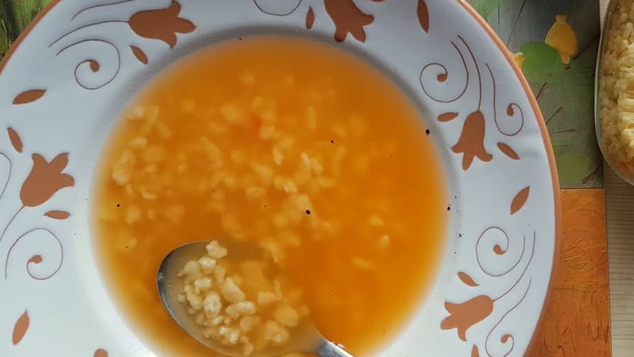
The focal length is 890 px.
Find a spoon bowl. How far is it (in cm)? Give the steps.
Location: (196, 331)
Edges: (159, 266), (312, 351)
Size in pixels = sqrt((312 - 159)^2 + (351 - 266)^2) = 175 px
Physical size ≈ 7.1 cm
Distance from the camera = focal length * physical size / size in pixels = 890 * 7.1 / 175 = 36.1 cm
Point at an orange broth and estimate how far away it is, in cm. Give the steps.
Location: (228, 196)
Edges: (98, 169), (445, 206)
Size in pixels = sqrt((445 - 98)^2 + (206 - 169)^2) = 349 px
Physical size ≈ 14.3 cm
Distance from the camera = focal length * physical size / size in pixels = 890 * 14.3 / 349 = 36.5 cm
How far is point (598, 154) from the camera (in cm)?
37.1
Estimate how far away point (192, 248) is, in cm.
36.2
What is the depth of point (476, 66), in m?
0.35
